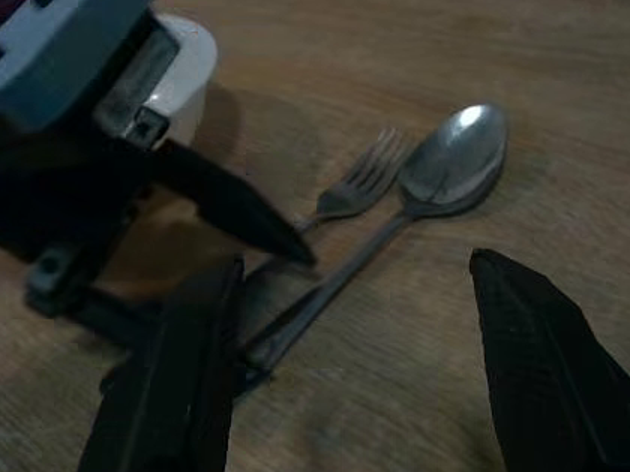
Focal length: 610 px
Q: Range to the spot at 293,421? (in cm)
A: Seen from the camera, the spot at 293,421 lies at a depth of 19.6 centimetres.
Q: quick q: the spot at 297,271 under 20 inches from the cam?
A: Yep.
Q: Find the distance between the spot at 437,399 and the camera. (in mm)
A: Along the camera's viewing axis, the spot at 437,399 is 195 millimetres out.
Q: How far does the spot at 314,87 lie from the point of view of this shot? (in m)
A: Measured from the camera, the spot at 314,87 is 0.366 metres away.
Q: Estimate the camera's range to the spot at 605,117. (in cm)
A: The distance between the lens and the spot at 605,117 is 30.2 centimetres.
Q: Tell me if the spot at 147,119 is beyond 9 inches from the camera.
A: Nope.
